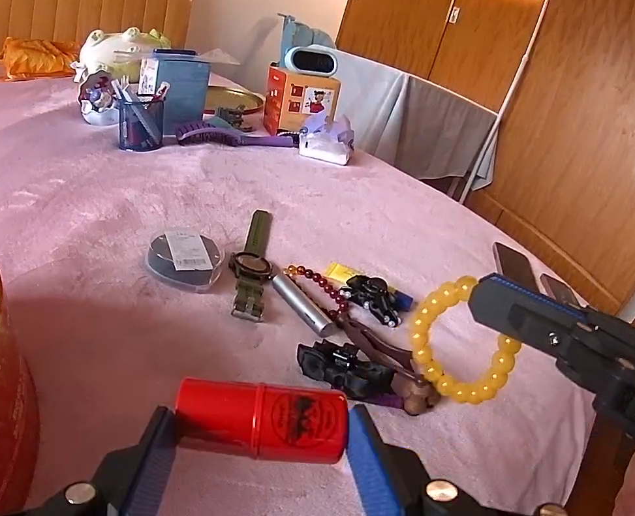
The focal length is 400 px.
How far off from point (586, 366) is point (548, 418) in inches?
11.03

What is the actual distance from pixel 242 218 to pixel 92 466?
37.4cm

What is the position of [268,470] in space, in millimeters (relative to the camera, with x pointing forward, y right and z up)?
(204, -26, -120)

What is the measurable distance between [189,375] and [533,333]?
0.705ft

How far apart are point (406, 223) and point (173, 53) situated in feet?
1.819

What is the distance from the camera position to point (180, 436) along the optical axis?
0.347 ft

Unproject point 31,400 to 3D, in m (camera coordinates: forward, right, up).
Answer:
(0.175, -0.163, -0.077)

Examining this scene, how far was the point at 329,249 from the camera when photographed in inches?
19.61

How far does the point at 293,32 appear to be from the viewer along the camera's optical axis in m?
1.803

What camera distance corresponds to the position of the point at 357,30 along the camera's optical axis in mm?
2253

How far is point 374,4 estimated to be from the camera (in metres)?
2.115

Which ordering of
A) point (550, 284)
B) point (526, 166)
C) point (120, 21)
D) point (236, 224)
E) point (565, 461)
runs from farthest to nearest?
point (526, 166)
point (120, 21)
point (550, 284)
point (236, 224)
point (565, 461)

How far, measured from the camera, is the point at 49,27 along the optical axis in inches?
48.21

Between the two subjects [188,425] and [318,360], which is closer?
[188,425]

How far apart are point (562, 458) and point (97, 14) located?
2040 millimetres

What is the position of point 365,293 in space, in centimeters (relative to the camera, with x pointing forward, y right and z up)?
(40.0, 4.8, -3.5)

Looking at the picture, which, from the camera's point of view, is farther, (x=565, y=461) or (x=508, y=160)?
(x=508, y=160)

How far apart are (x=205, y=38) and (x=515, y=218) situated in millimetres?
1777

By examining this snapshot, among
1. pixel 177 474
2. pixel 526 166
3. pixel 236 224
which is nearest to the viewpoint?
pixel 177 474

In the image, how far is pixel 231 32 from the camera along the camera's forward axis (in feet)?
6.274

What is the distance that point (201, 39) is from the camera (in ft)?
5.956

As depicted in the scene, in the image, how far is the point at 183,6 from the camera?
159.3 cm

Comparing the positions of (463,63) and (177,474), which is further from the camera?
(463,63)
